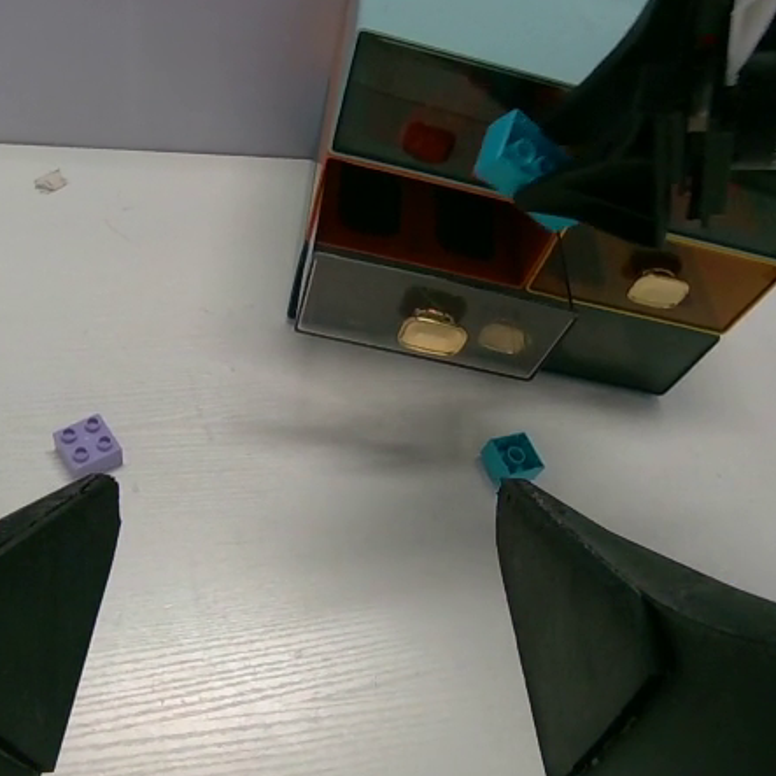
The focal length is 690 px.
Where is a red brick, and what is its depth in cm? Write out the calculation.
Position in the image: (430, 142)
Edges: (404, 134), (451, 152)
Size in the image = √((451 − 404)² + (152 − 134)²) = 50 px
True size ≈ 3.1 cm
Distance from the camera = focal length × true size / size in the image = 690 × 3.1 / 50 = 42.8 cm
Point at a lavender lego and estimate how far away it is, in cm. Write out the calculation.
Position in the image: (88, 445)
Edges: (61, 460), (114, 437)
Size in the image = √((114 − 61)² + (460 − 437)²) = 58 px
True size ≈ 3.4 cm
Distance from the camera = focal length × true size / size in the image = 690 × 3.4 / 58 = 40.4 cm
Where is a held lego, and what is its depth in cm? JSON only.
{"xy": [521, 149], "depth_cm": 35.5}
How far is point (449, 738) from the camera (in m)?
0.392
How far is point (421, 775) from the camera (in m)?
0.377
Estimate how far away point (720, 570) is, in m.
0.500
